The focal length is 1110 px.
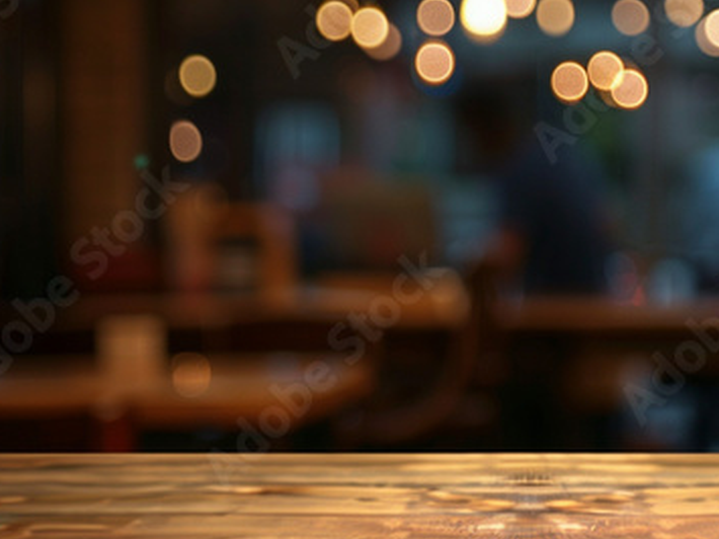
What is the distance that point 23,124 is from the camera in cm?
582

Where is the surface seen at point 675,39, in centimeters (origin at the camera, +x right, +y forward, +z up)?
(287, 974, 209)

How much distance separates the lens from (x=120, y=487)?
127 cm

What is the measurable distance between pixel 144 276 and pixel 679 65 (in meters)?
7.38

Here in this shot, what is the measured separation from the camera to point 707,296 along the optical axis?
5.69m

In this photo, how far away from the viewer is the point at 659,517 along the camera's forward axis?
104 centimetres

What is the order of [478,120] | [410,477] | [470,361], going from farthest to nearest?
[478,120] > [470,361] > [410,477]

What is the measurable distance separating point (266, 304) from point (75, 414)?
1.73 m

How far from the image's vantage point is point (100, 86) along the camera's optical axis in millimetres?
5912

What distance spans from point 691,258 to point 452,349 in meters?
5.40

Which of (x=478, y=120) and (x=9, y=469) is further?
(x=478, y=120)

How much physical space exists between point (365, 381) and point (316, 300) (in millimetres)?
1726

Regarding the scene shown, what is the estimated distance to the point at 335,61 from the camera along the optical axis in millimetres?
10532

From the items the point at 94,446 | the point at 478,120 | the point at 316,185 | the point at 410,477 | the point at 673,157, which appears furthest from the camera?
the point at 673,157

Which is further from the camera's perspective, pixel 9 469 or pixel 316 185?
pixel 316 185

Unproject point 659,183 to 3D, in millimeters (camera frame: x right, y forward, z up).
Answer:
(2657, 9543, 762)

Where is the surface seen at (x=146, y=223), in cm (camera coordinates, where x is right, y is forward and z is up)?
(-108, 596, 24)

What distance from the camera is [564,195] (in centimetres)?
436

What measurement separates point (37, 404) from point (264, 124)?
8.10 metres

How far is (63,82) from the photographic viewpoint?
5889mm

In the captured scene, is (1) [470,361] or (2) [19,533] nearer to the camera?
(2) [19,533]

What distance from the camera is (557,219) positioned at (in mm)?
4402

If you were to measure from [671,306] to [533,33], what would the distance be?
702 cm
